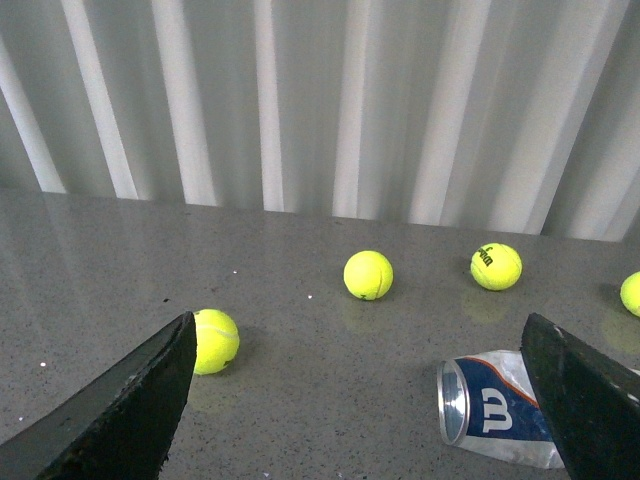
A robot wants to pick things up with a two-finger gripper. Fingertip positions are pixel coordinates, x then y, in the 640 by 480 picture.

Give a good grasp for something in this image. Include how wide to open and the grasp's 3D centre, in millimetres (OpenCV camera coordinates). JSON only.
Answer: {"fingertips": [[466, 260], [525, 276]], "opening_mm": 84, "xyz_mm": [257, 33, 584]}

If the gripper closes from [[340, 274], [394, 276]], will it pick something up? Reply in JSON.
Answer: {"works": true}

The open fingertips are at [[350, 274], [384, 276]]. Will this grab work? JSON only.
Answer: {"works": false, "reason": "too_narrow"}

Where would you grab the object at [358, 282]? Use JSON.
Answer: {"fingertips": [[338, 274], [397, 278]]}

